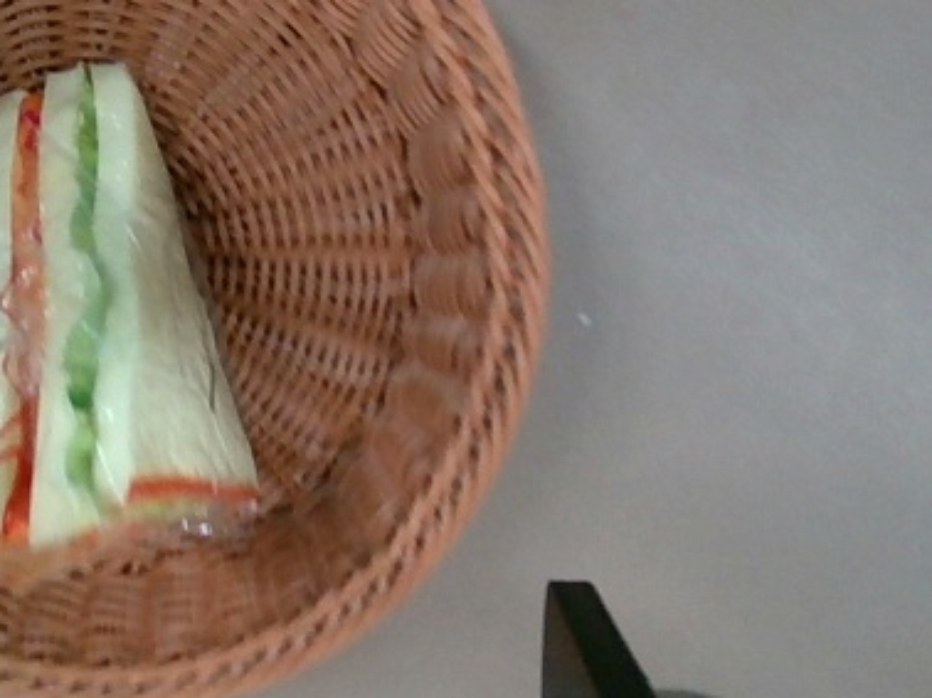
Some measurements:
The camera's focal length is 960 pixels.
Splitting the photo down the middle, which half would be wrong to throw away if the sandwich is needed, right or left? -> left
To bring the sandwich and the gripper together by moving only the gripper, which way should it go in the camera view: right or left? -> left
